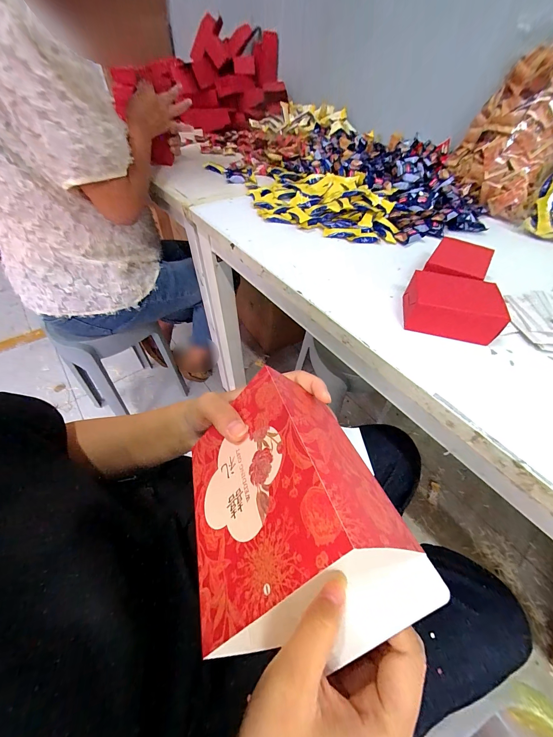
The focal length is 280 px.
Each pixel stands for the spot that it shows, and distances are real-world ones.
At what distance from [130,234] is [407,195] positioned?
0.613 m

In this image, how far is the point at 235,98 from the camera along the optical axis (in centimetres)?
98.7

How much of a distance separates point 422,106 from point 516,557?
164.2cm

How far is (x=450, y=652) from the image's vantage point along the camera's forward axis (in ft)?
1.039

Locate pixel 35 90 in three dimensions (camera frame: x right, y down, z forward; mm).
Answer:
(-346, -398, 405)

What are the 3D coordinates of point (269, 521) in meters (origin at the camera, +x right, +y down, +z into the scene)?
(-0.004, 0.079, 0.146)

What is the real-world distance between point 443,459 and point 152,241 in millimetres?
1174

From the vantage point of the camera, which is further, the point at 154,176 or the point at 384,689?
the point at 154,176

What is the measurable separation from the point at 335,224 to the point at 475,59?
1114mm

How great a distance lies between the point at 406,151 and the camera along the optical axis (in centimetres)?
73.7

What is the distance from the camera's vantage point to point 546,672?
0.675m

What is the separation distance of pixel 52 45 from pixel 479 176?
0.783m

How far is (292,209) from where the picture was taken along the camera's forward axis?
576 millimetres

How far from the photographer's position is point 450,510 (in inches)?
35.45

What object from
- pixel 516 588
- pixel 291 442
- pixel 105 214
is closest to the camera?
pixel 291 442

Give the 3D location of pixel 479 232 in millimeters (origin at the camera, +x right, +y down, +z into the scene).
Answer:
(409, -274, 569)

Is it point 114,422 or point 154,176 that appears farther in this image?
point 154,176

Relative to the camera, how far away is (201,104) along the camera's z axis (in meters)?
0.958

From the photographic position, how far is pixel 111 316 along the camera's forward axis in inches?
26.39

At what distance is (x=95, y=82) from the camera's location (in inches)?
17.80

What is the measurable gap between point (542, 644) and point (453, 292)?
3.158 ft

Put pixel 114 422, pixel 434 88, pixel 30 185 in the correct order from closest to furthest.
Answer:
pixel 114 422, pixel 30 185, pixel 434 88

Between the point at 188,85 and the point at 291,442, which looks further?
the point at 188,85
